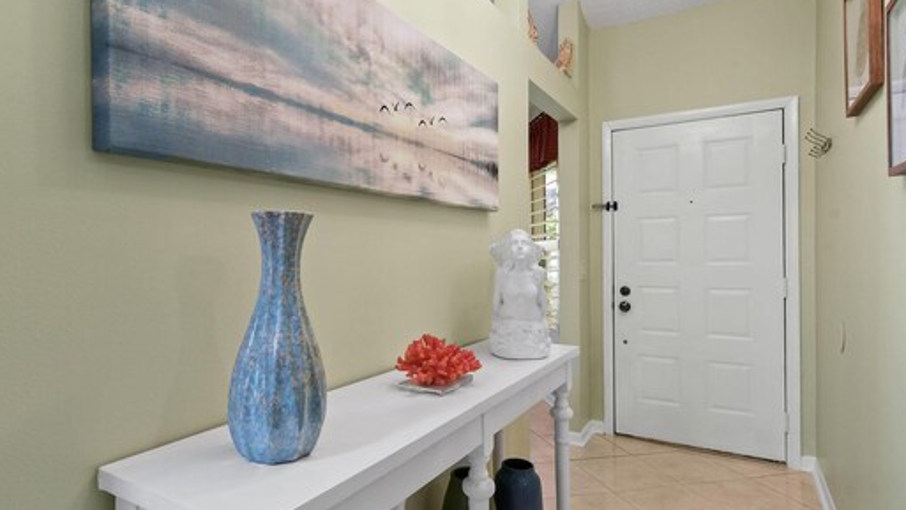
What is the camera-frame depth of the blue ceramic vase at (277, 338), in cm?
80.5
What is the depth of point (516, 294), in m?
1.629
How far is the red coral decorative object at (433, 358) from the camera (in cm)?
122.9
